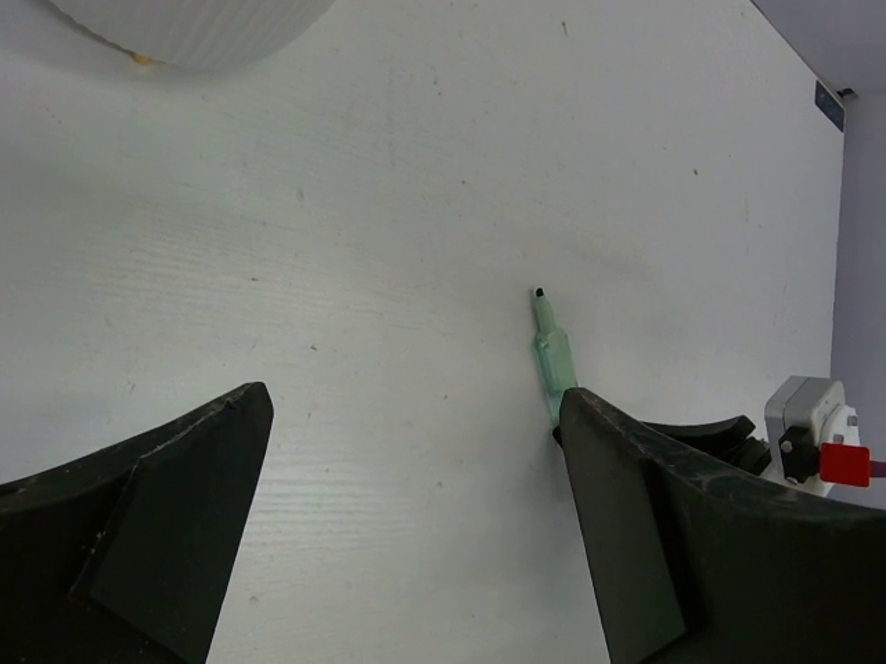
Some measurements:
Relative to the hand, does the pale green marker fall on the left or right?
right
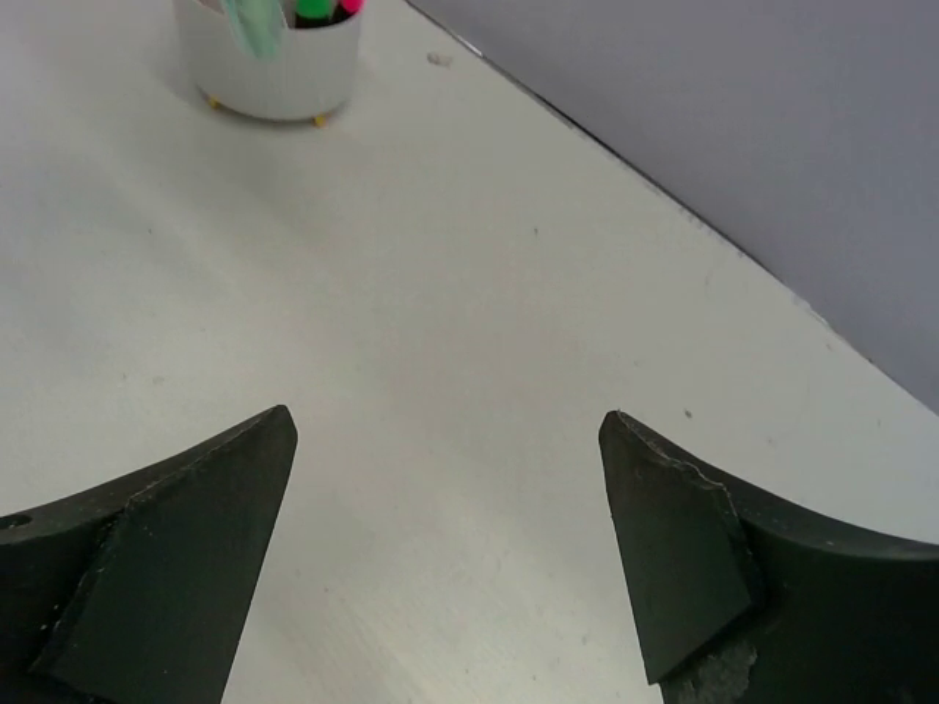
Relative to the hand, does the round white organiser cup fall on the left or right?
left
